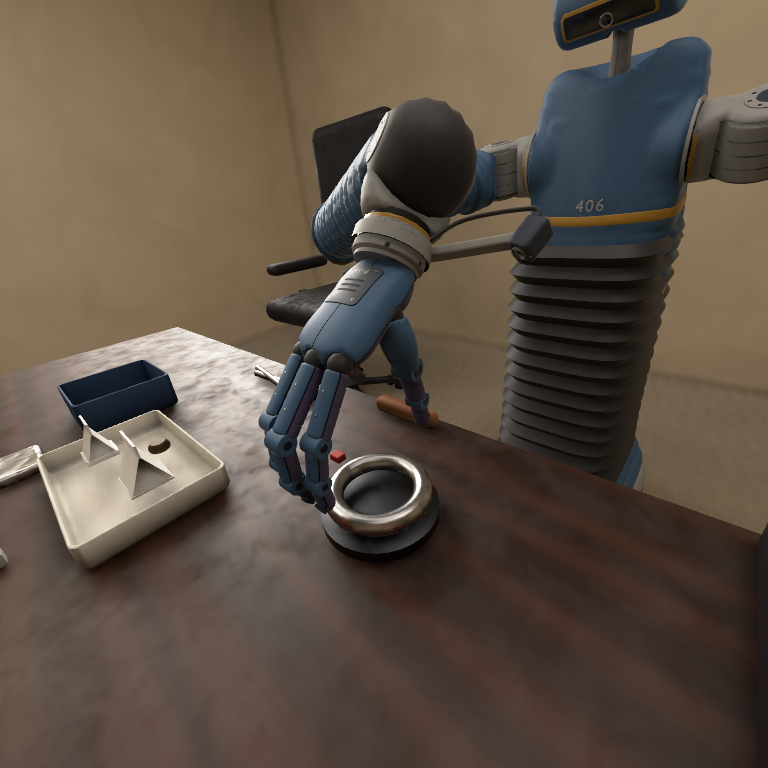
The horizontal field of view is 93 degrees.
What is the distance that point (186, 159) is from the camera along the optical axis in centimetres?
267.9

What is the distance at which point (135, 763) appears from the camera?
20.1 cm

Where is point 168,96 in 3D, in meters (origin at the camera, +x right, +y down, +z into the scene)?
(-1.498, -1.999, 2.513)

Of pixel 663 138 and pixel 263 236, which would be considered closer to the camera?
pixel 663 138

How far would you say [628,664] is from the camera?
8.72 inches

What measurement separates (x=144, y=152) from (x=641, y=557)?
3358 millimetres

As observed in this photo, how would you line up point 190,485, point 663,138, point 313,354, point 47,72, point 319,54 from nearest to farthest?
point 313,354 < point 190,485 < point 663,138 < point 47,72 < point 319,54

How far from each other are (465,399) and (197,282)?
7.721 feet

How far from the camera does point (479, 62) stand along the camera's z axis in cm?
206.3

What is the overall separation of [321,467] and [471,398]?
185.7 cm

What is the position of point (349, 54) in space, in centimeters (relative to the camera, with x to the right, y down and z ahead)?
(-24.6, -235.1, 257.9)

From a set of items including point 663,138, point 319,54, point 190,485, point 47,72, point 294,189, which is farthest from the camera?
point 294,189

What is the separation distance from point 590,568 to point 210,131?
354.4cm

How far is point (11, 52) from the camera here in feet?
6.453

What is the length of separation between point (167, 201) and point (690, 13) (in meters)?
3.087

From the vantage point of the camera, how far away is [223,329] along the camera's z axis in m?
3.180

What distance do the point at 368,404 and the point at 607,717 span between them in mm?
405

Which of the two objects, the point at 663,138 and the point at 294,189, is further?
the point at 294,189

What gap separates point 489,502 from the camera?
0.349 m

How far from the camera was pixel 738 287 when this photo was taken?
1708 millimetres

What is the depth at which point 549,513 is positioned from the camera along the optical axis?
1.084 ft

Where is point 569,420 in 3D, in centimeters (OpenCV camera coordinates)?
(46.7, 9.2, 91.0)
